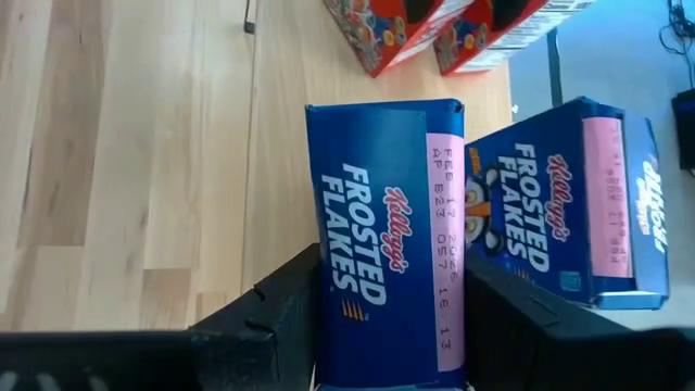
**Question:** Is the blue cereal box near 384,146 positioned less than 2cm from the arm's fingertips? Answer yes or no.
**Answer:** no

